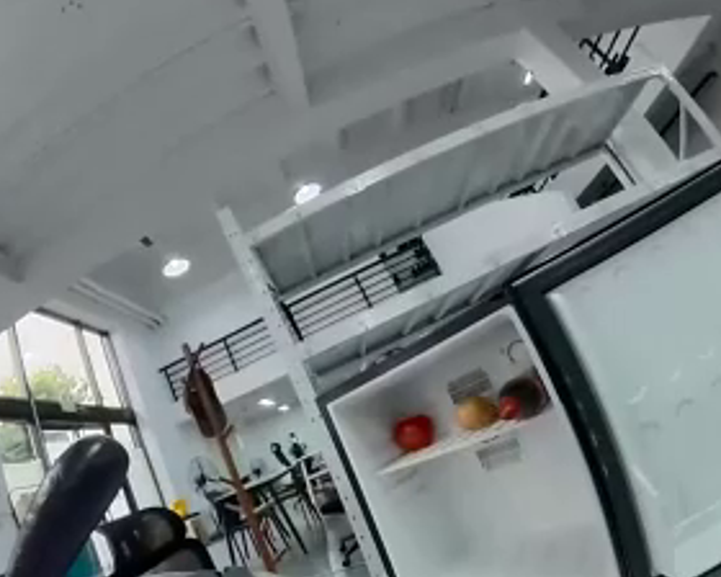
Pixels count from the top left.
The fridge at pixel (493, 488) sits 75 cm from the camera.
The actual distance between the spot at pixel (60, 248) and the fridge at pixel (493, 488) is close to 233 cm.
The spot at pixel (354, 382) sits 70 cm from the camera.
